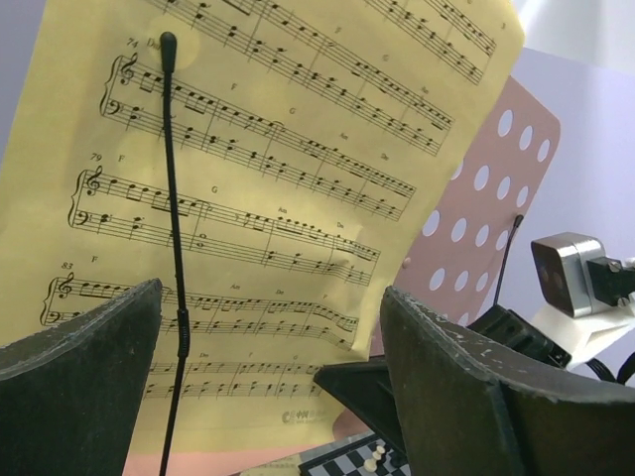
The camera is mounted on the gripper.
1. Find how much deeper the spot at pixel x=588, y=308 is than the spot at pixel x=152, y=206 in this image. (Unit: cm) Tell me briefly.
by 7.3 cm
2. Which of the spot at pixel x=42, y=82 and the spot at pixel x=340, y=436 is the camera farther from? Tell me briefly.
Farther: the spot at pixel x=340, y=436
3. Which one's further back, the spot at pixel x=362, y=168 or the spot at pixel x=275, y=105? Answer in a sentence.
The spot at pixel x=362, y=168 sits farther back.
